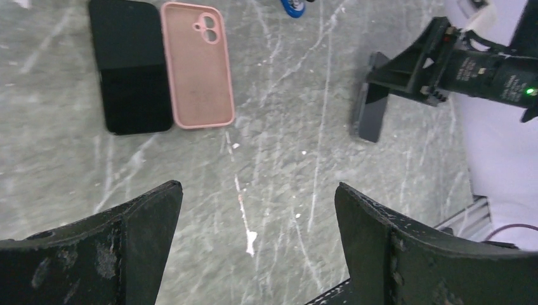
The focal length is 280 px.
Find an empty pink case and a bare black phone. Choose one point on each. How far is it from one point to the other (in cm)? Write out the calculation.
Empty pink case: at (196, 63), depth ≈ 34.2 cm
Bare black phone: at (130, 67), depth ≈ 30.1 cm
Offset across the image ≈ 6.6 cm
Depth offset = 34.2 - 30.1 = 4.1 cm
Total distance = √(offset across the image² + depth offset²) = √(6.6² + 4.1²) = 7.8 cm
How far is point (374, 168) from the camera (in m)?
0.497
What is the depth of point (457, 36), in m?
0.356
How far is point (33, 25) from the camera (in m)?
0.266
